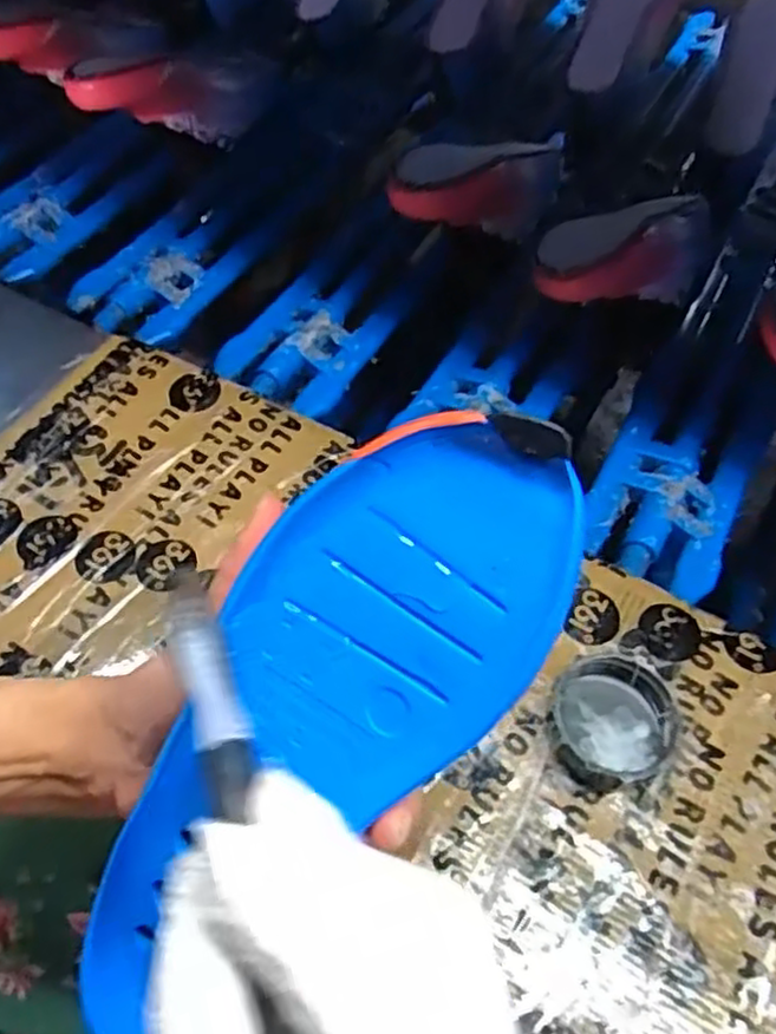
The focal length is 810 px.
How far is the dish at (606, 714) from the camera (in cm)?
40.4
